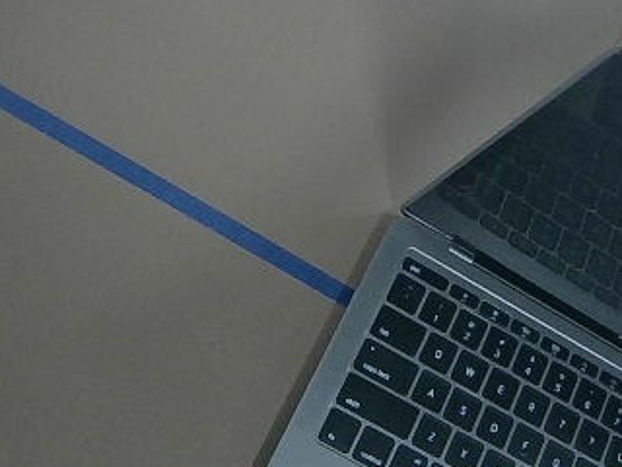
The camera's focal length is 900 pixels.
- Say whether the spot at pixel column 193, row 232 is located less than 0.3 metres from the camera that shot this. (yes/no)
- no
- Estimate the camera's range to the spot at pixel column 605, row 415.
- ~0.482 metres
- Find the depth of the spot at pixel column 86, row 146.
- ~0.453 metres
- What distance separates the spot at pixel column 103, row 49 from the camera?
- ~0.462 metres
